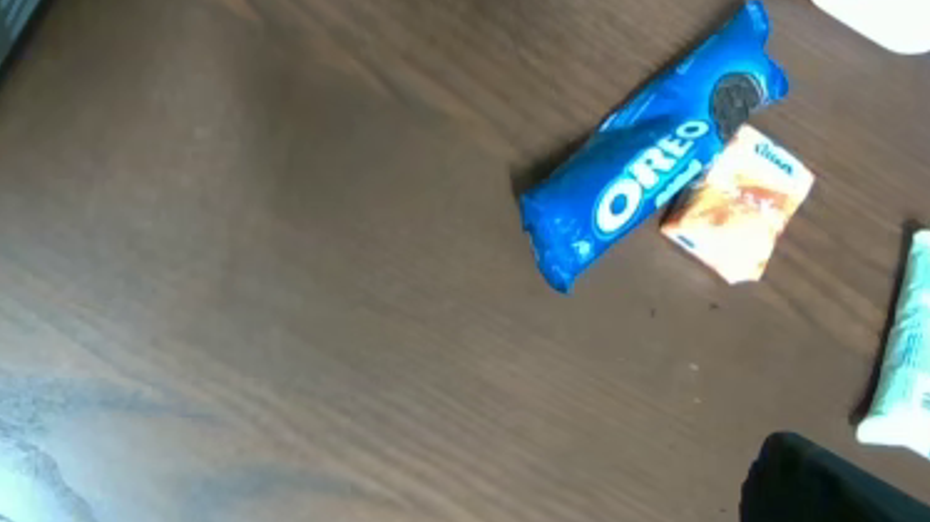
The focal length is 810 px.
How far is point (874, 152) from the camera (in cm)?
48.9
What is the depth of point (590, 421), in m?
0.42
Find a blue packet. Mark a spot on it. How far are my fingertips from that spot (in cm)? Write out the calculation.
Where the fingertips would meet: pixel (347, 476), depth ~ 9.5 cm
Blue packet: pixel (657, 142), depth ~ 41.1 cm
Ahead = object depth - fingertip depth = 41.1 - 9.5 = 31.6 cm
Right of the fingertips ~ 15.5 cm
Down from the fingertips ~ -5.8 cm
Straight-line distance = sqrt(ahead**2 + right**2 + down**2) = sqrt(31.6**2 + 15.5**2 + (-5.8)**2) = 35.7 cm
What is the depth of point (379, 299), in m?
0.41
